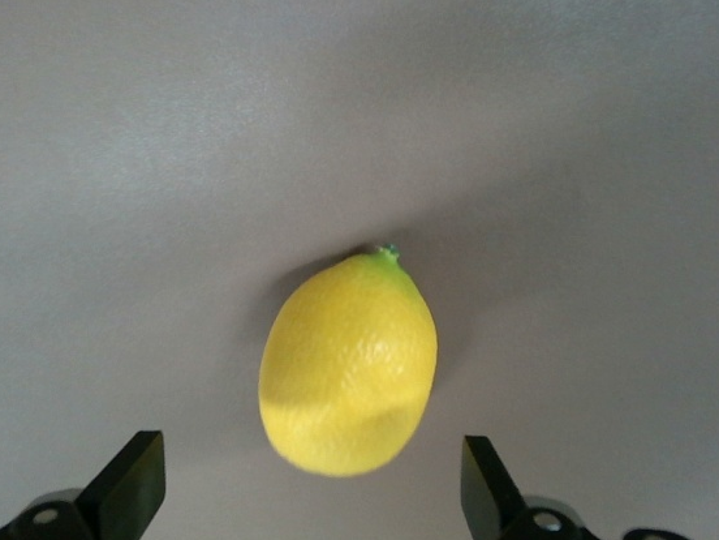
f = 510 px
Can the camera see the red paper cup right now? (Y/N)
N
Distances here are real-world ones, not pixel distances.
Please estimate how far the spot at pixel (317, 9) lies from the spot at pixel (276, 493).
21.8 cm
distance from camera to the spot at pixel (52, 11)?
18.7 cm
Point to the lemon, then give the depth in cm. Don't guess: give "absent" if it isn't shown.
(347, 364), 16.5 cm
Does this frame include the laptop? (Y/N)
N
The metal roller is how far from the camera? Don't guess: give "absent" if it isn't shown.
absent
